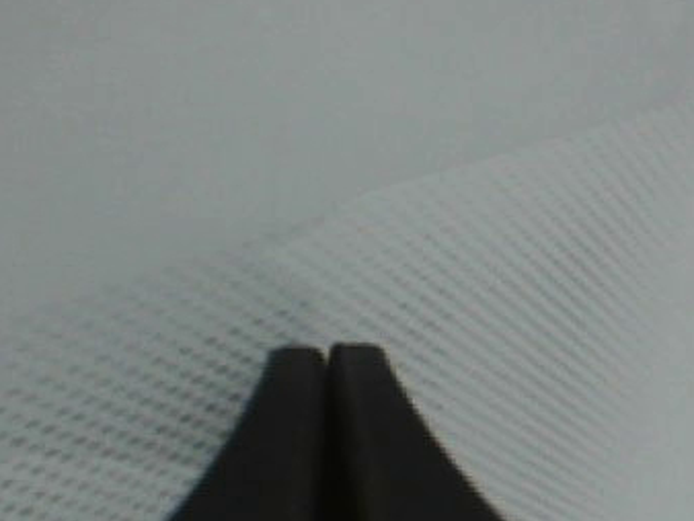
<question>Depth estimate for the spot at (224, 81), please. I need it in cm. A rough figure will do. Number only.</question>
<answer>10</answer>
<question>Depth estimate for the spot at (105, 462), please. I need it in cm. A rough figure will do. Number only.</question>
<answer>12</answer>
<question>Depth estimate for the spot at (614, 210), please. I need it in cm. A rough figure will do. Number only.</question>
<answer>15</answer>
